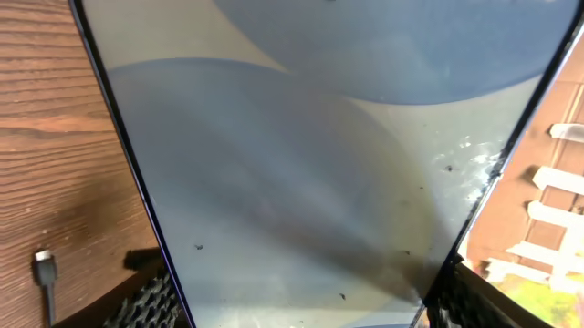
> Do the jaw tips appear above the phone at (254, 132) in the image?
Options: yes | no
no
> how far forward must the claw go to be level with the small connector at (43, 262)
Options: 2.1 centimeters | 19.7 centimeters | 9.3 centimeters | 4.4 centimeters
9.3 centimeters
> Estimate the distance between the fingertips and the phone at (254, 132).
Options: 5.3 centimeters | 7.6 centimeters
5.3 centimeters
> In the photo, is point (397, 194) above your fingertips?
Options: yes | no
yes
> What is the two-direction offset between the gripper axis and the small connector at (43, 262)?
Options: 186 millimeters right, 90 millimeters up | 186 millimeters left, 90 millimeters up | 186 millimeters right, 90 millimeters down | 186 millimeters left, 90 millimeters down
186 millimeters left, 90 millimeters down
